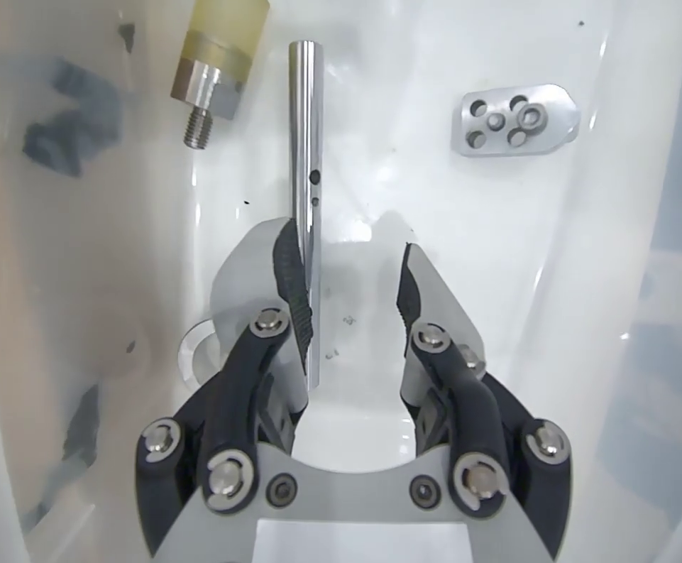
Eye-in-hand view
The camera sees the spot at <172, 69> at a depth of 4.6 in.
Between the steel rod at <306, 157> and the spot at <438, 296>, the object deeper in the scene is the steel rod at <306, 157>.
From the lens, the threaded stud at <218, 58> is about 4.4 in away.
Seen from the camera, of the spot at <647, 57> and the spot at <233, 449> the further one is the spot at <647, 57>.
